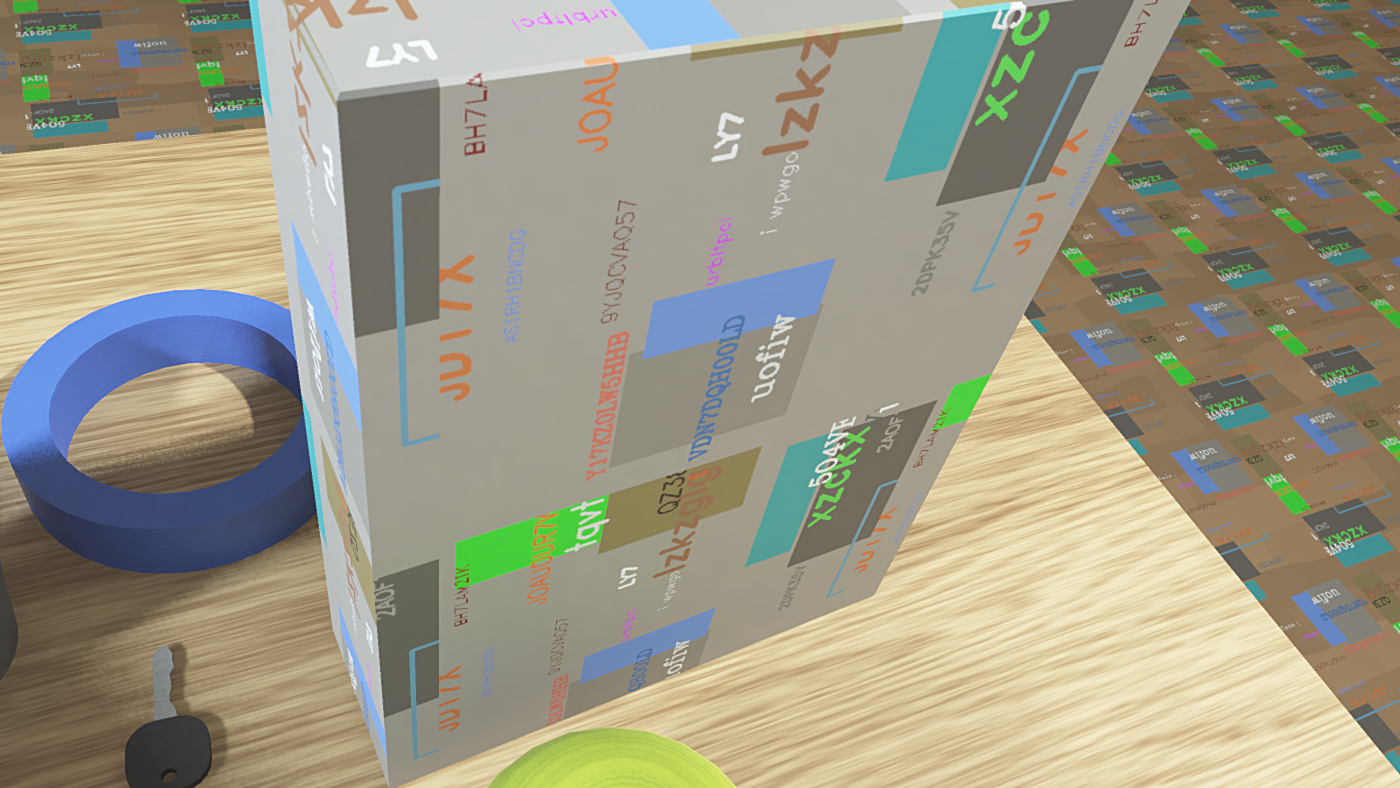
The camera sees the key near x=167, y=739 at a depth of 31.4 centimetres.
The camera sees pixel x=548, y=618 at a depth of 28.8 centimetres.
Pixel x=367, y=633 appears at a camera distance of 27.0 centimetres.
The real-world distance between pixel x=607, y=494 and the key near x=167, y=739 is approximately 15.6 centimetres.
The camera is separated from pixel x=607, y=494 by 25.7 centimetres.
